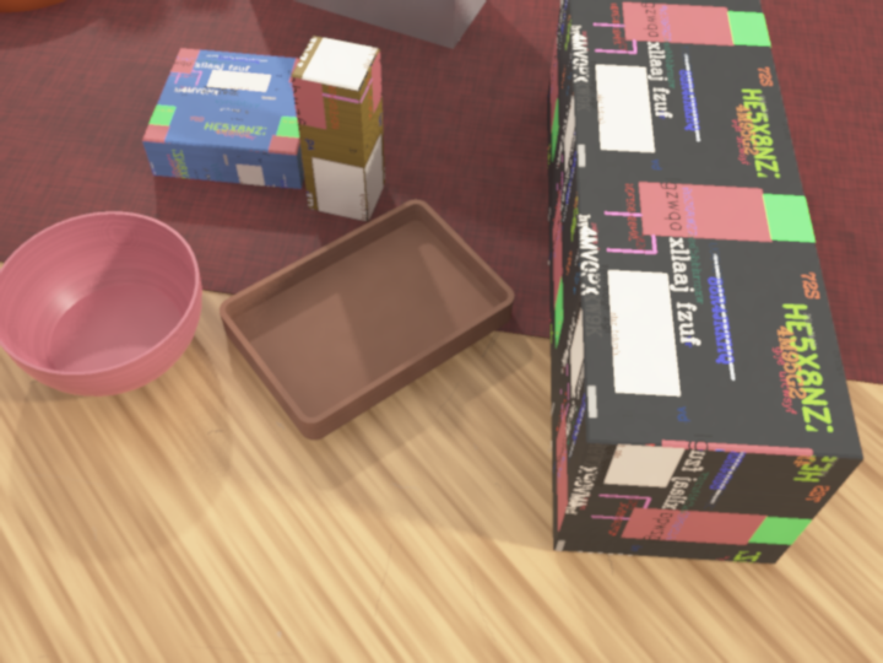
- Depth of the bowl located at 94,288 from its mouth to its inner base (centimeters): 3
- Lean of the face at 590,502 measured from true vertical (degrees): 0
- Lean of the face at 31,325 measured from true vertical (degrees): 31
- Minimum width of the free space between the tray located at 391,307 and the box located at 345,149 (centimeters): 1
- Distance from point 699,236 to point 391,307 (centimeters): 14
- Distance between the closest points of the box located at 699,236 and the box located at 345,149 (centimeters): 8
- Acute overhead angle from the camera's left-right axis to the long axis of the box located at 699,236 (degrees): 87
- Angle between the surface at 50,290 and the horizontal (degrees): 60
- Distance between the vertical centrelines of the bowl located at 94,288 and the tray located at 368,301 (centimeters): 11
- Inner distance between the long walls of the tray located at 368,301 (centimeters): 7
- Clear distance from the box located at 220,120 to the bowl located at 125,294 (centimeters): 6
